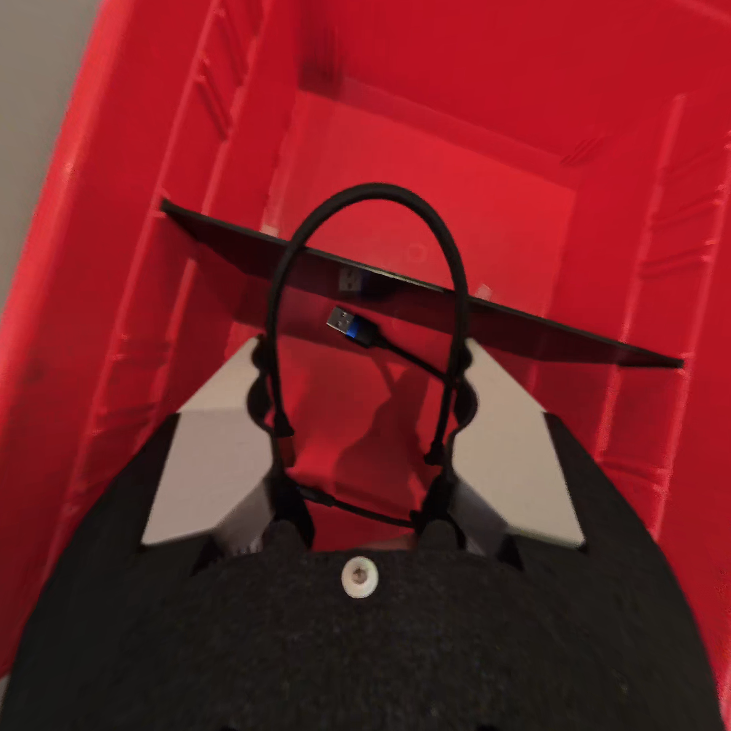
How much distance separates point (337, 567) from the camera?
5.1cm

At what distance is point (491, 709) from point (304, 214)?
195 millimetres

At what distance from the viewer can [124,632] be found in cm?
4.7

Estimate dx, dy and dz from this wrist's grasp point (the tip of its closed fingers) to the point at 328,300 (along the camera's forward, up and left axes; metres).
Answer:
(0.025, 0.022, 0.020)

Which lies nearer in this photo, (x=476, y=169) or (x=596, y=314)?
(x=596, y=314)

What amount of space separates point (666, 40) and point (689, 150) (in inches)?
1.86

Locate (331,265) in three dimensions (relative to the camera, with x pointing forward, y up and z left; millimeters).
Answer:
(110, 36, 12)

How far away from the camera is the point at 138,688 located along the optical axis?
3.9cm

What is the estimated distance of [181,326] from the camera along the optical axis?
122 mm

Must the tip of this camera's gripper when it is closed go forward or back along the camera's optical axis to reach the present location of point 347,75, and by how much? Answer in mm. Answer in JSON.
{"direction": "forward", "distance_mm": 26}

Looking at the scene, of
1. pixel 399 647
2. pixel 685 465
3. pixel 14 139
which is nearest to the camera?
pixel 399 647

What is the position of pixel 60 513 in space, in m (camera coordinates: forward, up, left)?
(0.089, -0.043, 0.089)

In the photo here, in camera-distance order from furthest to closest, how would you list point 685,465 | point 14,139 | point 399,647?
point 14,139, point 685,465, point 399,647

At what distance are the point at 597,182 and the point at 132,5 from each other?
22.2cm

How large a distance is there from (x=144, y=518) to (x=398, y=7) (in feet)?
0.73

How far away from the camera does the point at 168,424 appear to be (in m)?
0.08

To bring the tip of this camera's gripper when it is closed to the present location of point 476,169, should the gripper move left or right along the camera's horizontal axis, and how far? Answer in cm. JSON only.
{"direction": "right", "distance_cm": 7.0}

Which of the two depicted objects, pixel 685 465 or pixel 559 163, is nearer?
pixel 685 465

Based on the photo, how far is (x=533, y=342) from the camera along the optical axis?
0.15 metres

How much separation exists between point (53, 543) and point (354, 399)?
0.417ft

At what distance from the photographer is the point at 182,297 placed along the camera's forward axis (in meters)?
0.12

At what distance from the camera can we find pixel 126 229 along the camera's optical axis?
88 millimetres

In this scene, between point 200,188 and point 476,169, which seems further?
point 476,169

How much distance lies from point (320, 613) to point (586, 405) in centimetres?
16.1

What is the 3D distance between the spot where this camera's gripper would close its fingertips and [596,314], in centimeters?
12.3

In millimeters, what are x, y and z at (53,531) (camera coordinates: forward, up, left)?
(88, -48, 90)

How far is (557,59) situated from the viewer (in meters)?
0.15
